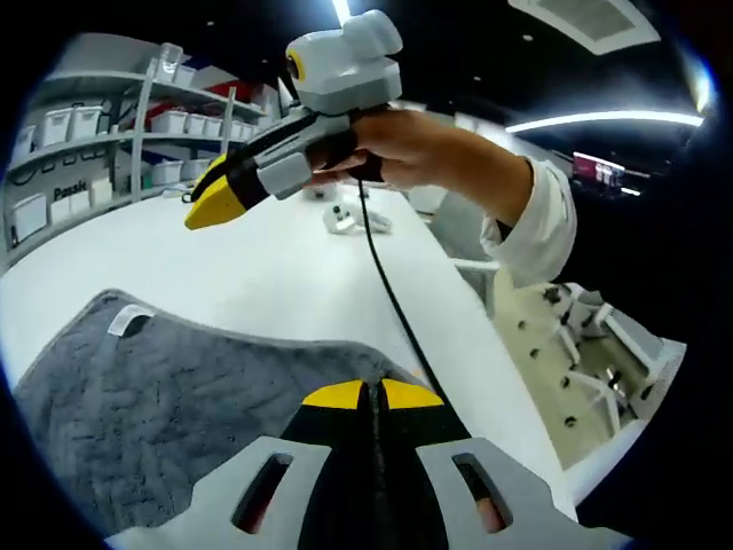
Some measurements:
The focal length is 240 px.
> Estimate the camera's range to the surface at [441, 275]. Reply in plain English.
The surface at [441, 275] sits about 0.320 meters away.
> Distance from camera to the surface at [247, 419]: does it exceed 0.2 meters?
No.
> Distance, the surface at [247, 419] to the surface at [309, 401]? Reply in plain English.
roughly 0.049 meters
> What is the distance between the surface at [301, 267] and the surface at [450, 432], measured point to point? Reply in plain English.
The distance is about 0.253 meters.
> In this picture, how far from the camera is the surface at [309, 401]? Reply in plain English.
About 0.088 meters from the camera.
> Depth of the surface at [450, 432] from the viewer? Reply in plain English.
Somewhere near 0.065 meters.
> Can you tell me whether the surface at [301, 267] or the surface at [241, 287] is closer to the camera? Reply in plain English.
I'd say the surface at [241, 287].
